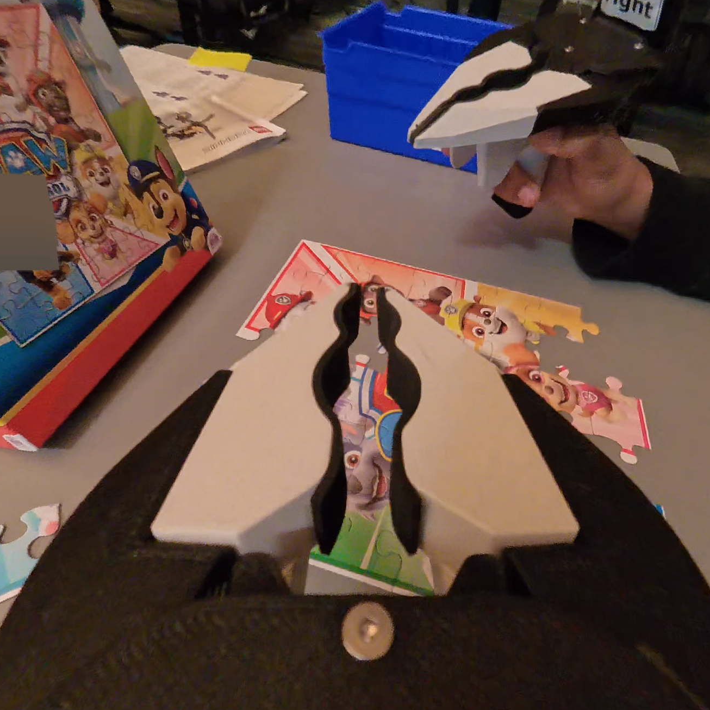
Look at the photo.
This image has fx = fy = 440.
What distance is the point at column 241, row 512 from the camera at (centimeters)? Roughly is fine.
Approximately 7 cm.
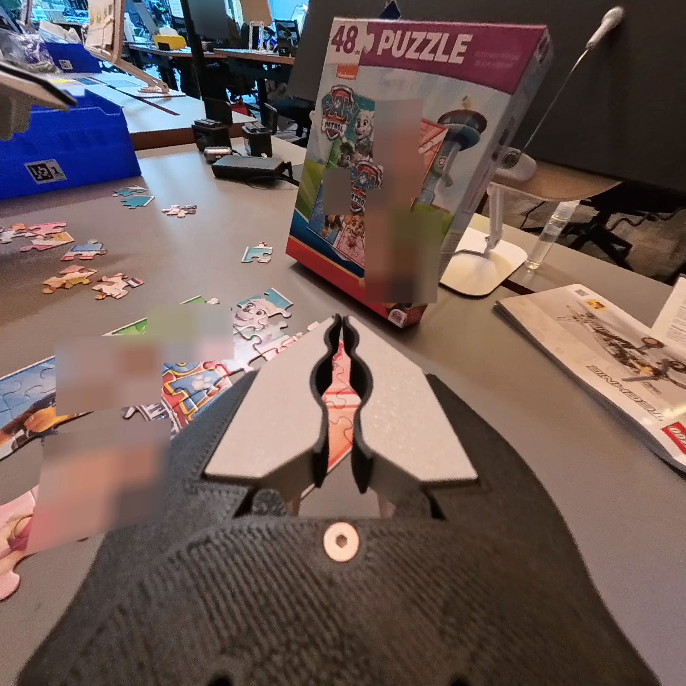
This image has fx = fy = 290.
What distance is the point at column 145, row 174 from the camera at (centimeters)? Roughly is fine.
Approximately 55 cm.
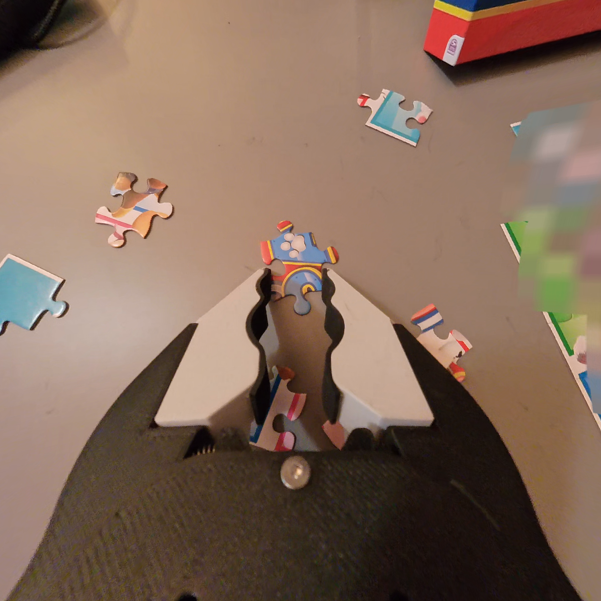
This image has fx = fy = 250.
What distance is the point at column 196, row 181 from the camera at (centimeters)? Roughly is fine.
Approximately 16 cm.
